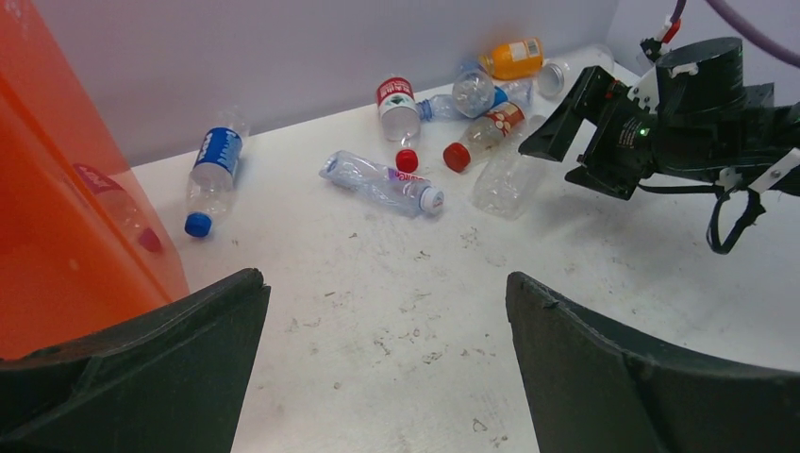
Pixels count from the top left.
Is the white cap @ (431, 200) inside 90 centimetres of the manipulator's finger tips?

yes

